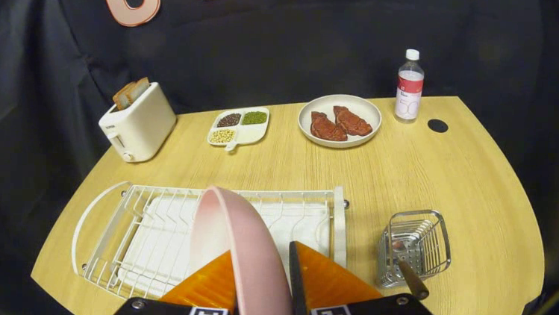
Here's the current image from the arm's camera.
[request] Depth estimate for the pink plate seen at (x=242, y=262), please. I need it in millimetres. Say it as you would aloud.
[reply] Ninety-seven millimetres.
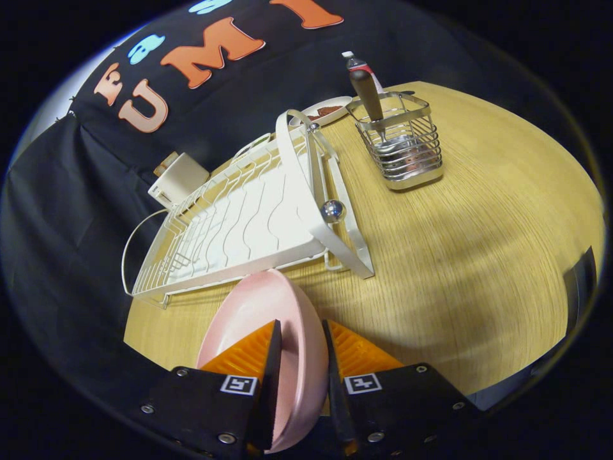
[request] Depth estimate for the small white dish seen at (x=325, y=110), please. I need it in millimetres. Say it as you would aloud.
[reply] Four hundred seventy-seven millimetres.
